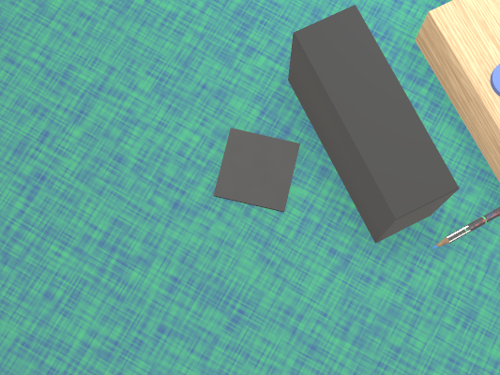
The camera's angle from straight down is 14 deg.
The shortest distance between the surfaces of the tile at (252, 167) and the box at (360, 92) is 2.0 cm.
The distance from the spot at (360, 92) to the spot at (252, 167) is 15.3 cm.
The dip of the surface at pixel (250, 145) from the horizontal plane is 0 deg.
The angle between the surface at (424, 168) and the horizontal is 0 deg.
